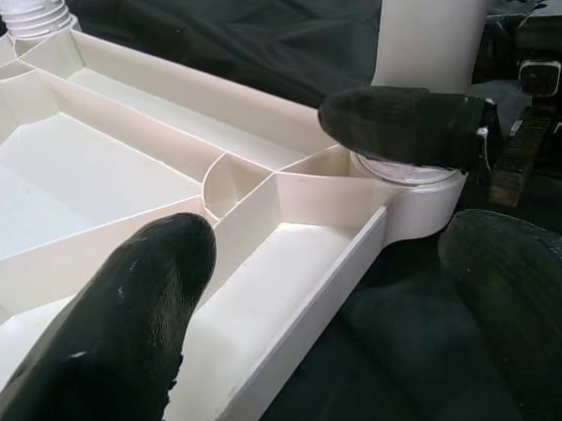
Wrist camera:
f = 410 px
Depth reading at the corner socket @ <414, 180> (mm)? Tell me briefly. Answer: Somewhere near 170 mm.
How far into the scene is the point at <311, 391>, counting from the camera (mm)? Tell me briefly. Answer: Somewhere near 169 mm.
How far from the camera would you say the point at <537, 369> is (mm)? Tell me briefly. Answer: Close to 65 mm.
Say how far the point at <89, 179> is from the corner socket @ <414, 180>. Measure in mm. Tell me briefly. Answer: My estimate is 203 mm.
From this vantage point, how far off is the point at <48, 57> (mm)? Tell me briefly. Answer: The camera is 338 mm from the point at <48, 57>.
